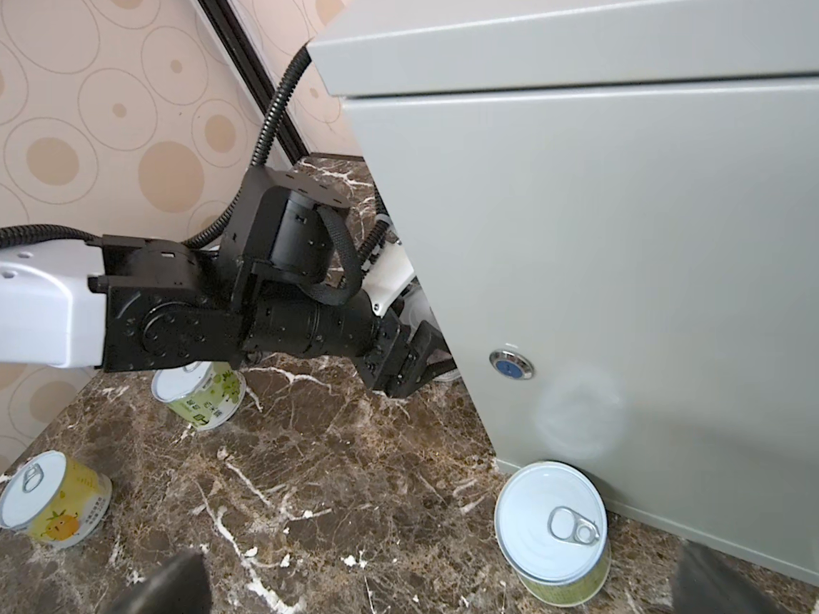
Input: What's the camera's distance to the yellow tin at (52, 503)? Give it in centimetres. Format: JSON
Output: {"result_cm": 47}
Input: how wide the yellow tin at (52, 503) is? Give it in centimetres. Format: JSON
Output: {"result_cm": 9}
